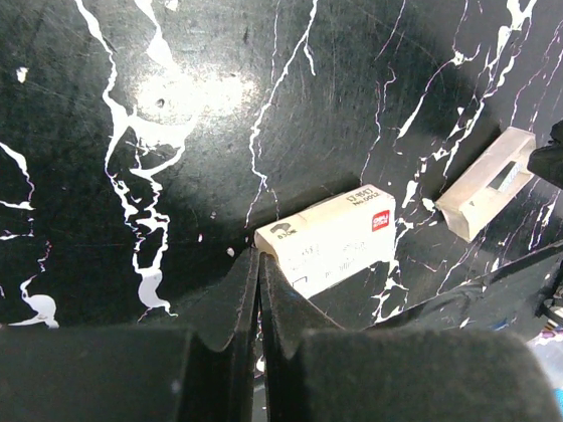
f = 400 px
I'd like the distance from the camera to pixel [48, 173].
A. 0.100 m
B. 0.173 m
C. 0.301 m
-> A
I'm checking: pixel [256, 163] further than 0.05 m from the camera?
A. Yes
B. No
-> A
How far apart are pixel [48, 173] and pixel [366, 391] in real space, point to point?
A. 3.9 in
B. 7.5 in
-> A
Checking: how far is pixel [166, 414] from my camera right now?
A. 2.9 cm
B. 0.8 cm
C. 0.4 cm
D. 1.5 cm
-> A
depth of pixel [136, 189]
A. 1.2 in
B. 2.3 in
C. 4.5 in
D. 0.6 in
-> C
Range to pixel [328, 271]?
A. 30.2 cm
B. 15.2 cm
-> B
